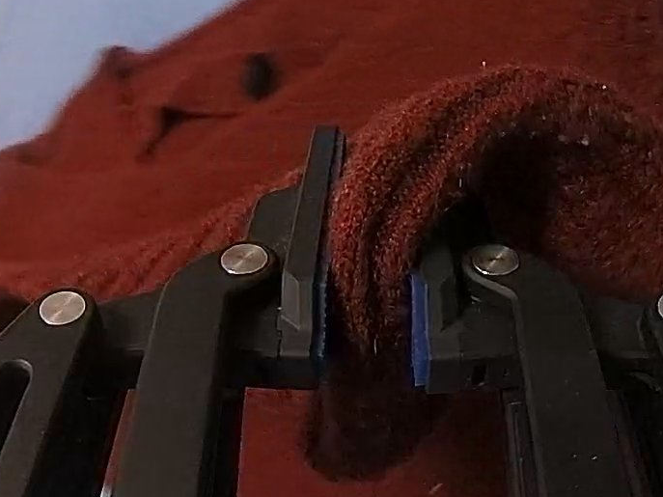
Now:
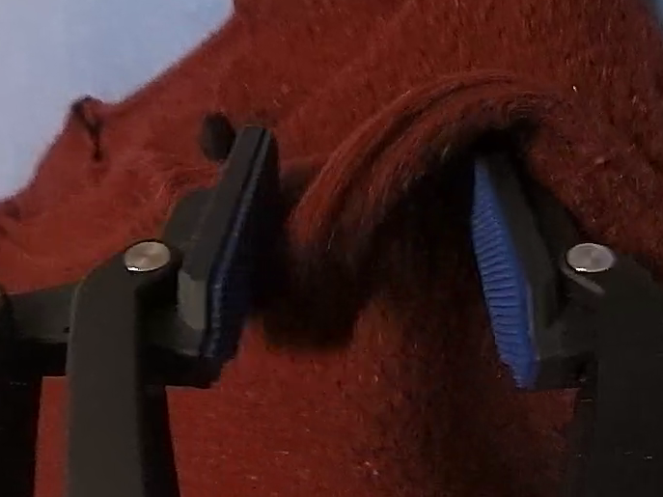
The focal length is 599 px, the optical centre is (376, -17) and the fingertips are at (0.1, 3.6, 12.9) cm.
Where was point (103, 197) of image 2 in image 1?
[130, 141]
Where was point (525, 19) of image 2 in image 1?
out of view
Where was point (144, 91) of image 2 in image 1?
[180, 39]
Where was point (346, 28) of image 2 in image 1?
out of view
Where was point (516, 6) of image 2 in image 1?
out of view
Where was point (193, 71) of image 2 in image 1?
[233, 20]
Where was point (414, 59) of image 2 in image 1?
out of view
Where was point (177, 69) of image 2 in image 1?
[216, 19]
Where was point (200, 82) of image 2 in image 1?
[240, 29]
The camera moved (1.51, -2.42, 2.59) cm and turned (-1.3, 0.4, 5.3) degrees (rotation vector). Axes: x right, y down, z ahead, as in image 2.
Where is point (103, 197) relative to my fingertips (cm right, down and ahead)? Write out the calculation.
Match in image 1: (130, 141)
Lens distortion: too large to triangulate
Depth ~ 28.8 cm
Right of the camera ~ -14.9 cm
Down from the camera ~ 11.7 cm
From the fingertips = (right, down, depth) - fingertips = (-14.9, 11.7, 28.8) - (0.1, 3.6, 12.9) = (-15.0, 8.1, 15.9) cm
Between the fingers? no
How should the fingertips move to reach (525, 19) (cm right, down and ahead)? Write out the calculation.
Match in image 1: out of view, so can't triangulate
Depth ~ 14.2 cm
Right of the camera = (x - centre x) * depth / focal length = (525 - 376) * 14.2 / 599 = 3.5 cm
Down from the camera = (y - centre y) * depth / focal length = (19 - (-17)) * 14.2 / 599 = 0.9 cm
From the fingertips = (right, down, depth) - fingertips = (3.5, 0.9, 14.2) - (0.1, 3.6, 12.9) = (3.4, -2.7, 1.3) cm
Between the fingers? no
